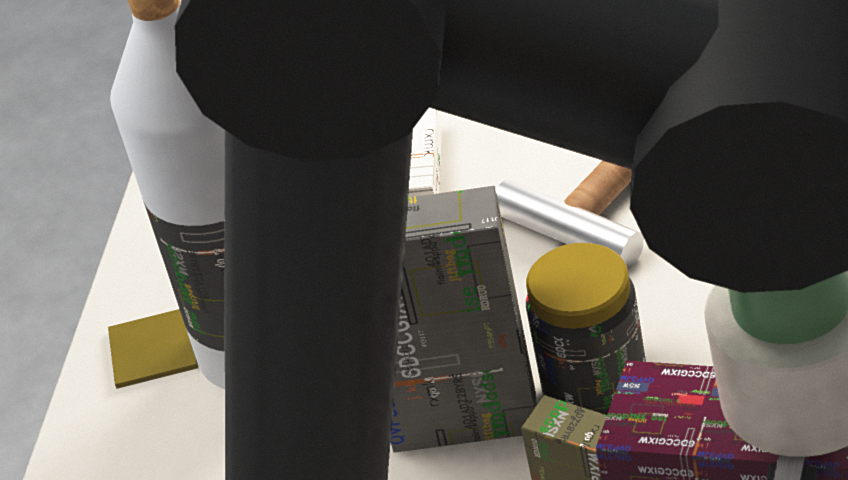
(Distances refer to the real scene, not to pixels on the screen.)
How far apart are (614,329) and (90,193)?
1.484 m

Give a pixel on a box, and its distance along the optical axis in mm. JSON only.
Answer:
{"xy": [459, 327], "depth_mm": 1466}

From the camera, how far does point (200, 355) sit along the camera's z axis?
1.601m

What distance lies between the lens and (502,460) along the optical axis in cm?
152.3

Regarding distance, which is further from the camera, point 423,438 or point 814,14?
point 423,438

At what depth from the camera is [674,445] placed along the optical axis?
118.3 cm

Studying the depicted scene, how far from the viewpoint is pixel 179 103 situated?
143.9 centimetres

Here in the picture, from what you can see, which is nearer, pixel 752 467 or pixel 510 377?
pixel 752 467

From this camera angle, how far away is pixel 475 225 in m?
1.413

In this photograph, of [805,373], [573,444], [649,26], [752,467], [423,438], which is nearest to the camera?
[649,26]

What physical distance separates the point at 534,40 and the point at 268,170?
138 mm

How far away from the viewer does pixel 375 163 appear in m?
1.043

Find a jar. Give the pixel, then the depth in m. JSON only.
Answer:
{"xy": [582, 323], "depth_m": 1.473}

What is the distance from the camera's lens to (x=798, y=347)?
109.9 cm

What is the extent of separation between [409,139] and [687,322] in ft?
1.825

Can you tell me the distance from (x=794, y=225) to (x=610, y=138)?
8.4 cm

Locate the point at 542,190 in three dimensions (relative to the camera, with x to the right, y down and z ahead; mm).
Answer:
(83, -35, 1698)

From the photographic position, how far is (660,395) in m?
1.214

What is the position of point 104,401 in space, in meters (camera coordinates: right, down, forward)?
(-0.215, 0.108, 1.620)
